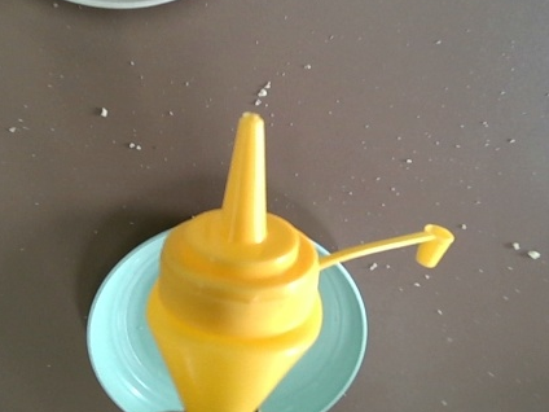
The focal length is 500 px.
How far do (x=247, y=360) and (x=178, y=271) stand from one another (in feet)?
0.09

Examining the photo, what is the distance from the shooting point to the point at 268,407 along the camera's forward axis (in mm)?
401

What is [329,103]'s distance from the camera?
0.32 metres

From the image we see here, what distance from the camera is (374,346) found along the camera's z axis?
40.2 centimetres

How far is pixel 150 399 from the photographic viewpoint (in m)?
0.38

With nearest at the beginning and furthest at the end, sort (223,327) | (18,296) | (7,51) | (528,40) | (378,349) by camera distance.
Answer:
(223,327) → (7,51) → (528,40) → (18,296) → (378,349)

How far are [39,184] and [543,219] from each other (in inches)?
13.97

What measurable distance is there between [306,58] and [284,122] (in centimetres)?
4.1

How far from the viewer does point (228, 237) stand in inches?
4.69

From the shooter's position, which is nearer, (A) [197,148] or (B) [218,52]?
(B) [218,52]

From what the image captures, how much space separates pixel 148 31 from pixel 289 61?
8.6 cm

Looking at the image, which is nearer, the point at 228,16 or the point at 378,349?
the point at 228,16

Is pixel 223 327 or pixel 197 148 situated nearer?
pixel 223 327

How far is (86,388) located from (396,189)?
0.29 m

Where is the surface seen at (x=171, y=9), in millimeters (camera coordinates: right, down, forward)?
(-60, -114, 292)

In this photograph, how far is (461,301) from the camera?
15.41 inches

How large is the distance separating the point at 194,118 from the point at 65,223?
0.379 feet

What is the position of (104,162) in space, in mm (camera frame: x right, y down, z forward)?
(-111, -28, 324)

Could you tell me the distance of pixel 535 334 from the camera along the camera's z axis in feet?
1.35

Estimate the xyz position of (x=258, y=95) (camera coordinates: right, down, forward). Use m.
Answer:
(-0.010, -0.069, 0.316)

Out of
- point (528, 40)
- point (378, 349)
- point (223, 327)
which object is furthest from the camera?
point (378, 349)

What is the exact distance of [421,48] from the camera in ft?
1.03

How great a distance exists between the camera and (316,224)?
1.163 feet
